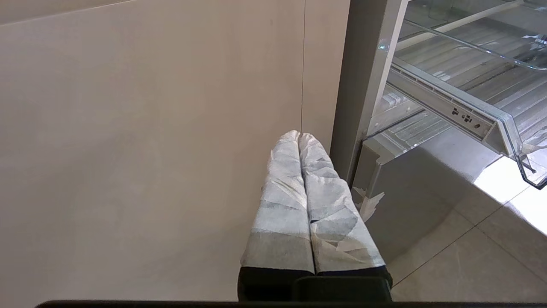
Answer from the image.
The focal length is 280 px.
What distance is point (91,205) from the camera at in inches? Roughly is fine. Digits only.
11

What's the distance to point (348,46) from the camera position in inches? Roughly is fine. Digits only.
15

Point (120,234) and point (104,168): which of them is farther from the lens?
point (120,234)

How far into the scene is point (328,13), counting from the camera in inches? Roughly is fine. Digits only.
12

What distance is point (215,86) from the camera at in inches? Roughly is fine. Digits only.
11

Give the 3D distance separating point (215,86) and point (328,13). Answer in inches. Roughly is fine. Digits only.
6

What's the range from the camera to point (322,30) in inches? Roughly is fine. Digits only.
12

